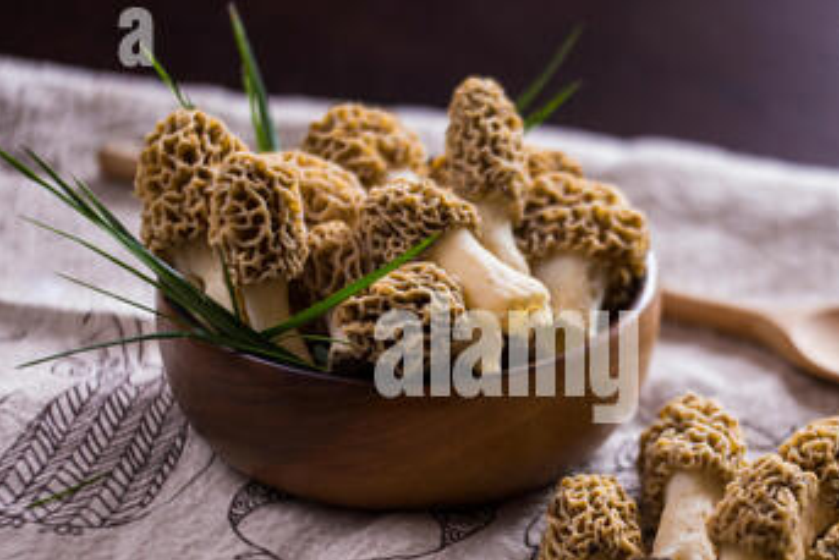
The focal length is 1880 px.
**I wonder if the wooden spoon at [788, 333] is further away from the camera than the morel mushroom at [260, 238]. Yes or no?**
yes

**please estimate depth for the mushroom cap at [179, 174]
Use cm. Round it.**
53 cm

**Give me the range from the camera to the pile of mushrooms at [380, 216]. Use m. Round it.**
0.53 m

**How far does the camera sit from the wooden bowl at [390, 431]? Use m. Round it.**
0.52 m

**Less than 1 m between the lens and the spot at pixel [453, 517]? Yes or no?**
yes

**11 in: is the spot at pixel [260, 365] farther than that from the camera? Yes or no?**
yes

